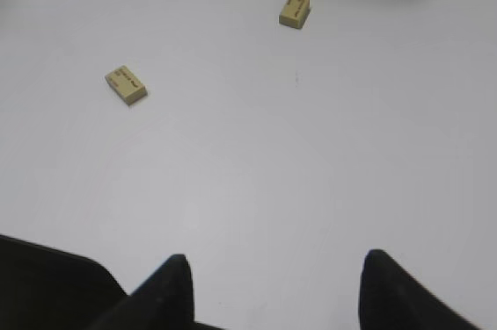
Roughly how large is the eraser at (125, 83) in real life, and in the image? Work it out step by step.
True size ~ 3.4 cm
Opposite edges: (113, 71), (139, 99)
Size in the image = sqrt((139 - 113)**2 + (99 - 71)**2) = 38 px
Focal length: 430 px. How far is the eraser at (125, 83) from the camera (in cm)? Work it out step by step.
Distance from the camera = focal length * true size / size in the image = 430 * 3.4 / 38 = 38.5 cm
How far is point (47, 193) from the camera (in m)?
0.34
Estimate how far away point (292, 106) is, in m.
0.39
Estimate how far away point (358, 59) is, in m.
0.41
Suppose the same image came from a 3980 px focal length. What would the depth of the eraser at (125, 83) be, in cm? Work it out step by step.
Distance from the camera = focal length * true size / size in the image = 3980 * 3.4 / 38 = 356.1 cm
